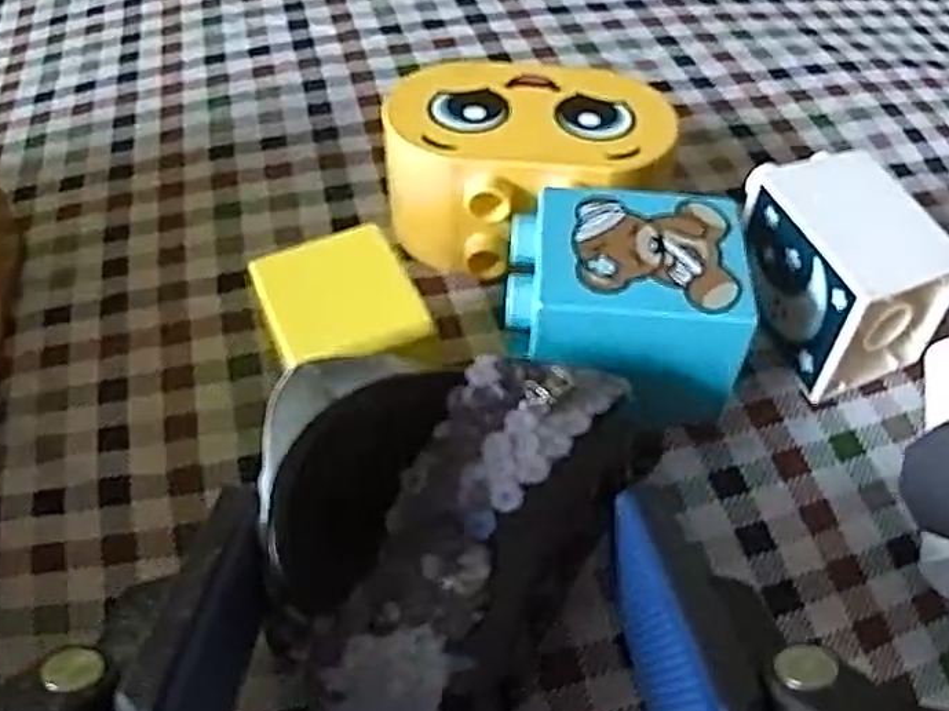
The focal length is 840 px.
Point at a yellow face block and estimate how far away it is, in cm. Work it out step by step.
Pixel: (528, 152)
Edges: (384, 175), (674, 158)
Span in the image = sqrt((674 - 384)**2 + (175 - 158)**2) = 290 px
Real span ~ 6.0 cm
Depth = focal length * real span / span in the image = 840 * 6.0 / 290 = 17.4 cm
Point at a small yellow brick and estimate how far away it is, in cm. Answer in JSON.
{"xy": [336, 294], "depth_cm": 14.0}
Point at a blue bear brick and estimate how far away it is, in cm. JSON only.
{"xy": [635, 298], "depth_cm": 13.6}
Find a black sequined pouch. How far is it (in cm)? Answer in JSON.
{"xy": [438, 567], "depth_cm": 10.9}
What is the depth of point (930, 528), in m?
0.115
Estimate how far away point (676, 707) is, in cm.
8.3
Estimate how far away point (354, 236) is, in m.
0.150
